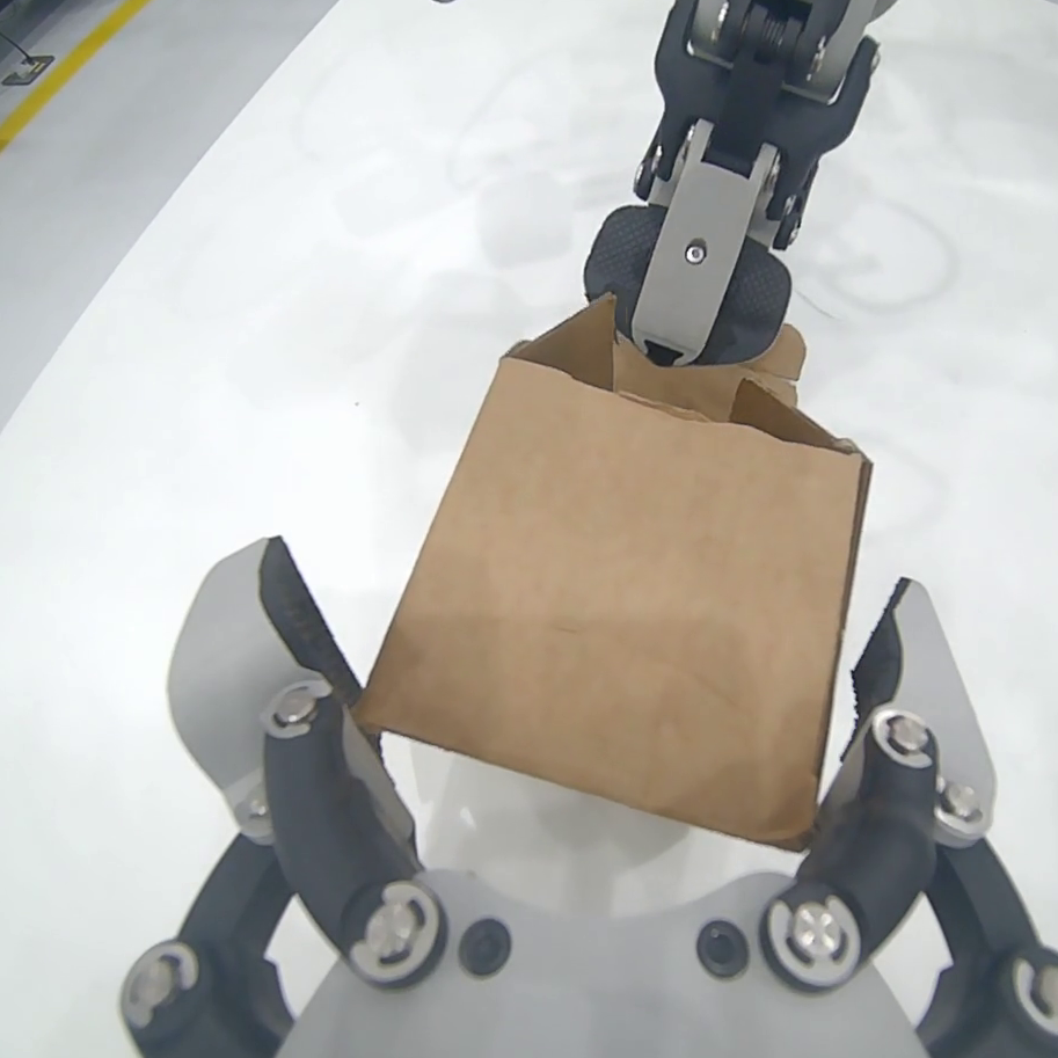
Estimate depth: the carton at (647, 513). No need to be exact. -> The carton at (647, 513) is at a depth of 4 in.
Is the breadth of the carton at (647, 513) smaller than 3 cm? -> nope
